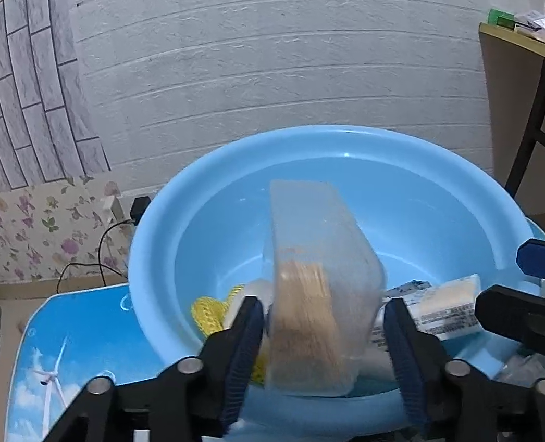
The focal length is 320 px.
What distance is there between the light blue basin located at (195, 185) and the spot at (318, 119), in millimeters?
Straight line: 499 millimeters.
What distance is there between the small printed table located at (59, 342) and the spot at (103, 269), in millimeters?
Straight line: 745 millimeters.
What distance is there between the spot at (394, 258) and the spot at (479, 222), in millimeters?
Straight line: 92 millimeters.
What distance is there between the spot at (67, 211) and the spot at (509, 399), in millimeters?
Straight line: 957 millimeters.
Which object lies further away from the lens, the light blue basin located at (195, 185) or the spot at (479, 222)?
The light blue basin located at (195, 185) is the farther one.
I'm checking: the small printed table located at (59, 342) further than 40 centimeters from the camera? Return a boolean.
false
